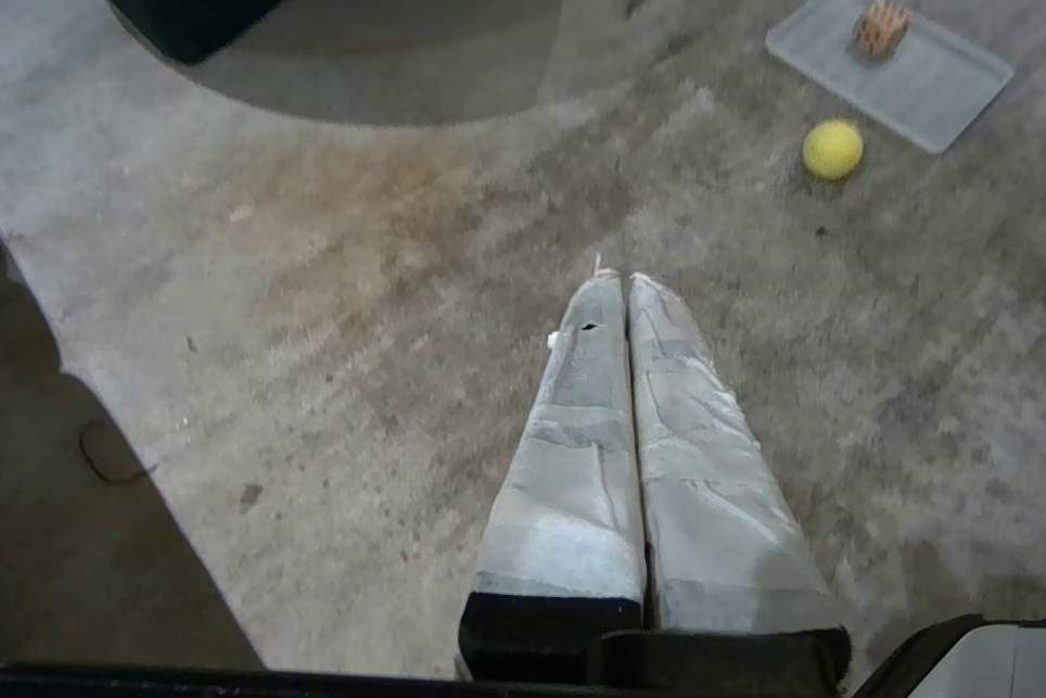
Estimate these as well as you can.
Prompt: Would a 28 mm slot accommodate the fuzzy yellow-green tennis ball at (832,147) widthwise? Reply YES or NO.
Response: NO

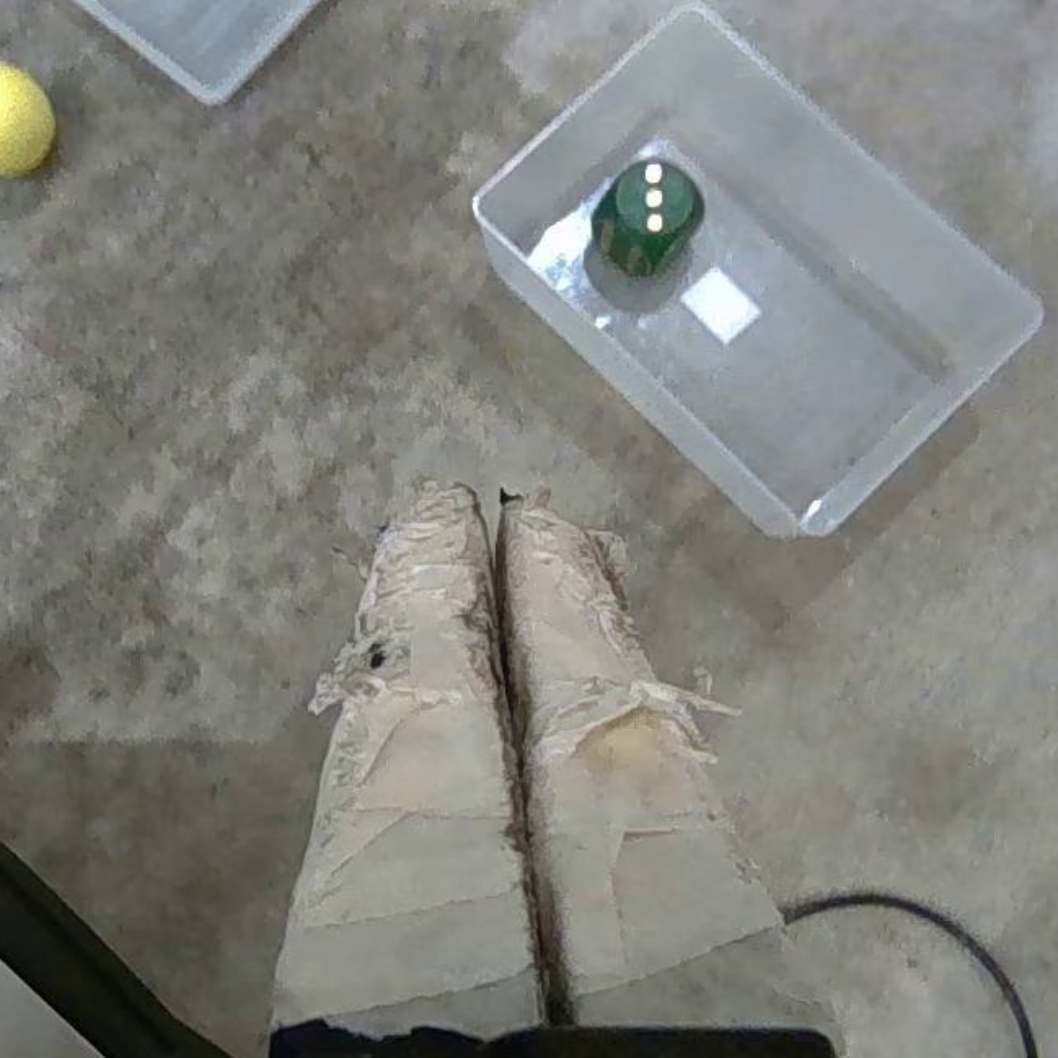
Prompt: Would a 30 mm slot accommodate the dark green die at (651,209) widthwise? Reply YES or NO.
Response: NO

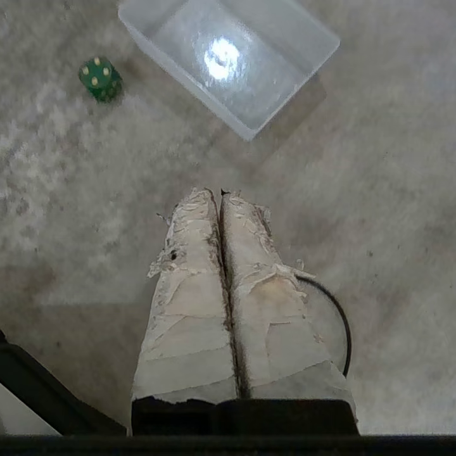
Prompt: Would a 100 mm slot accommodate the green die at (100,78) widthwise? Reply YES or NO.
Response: YES

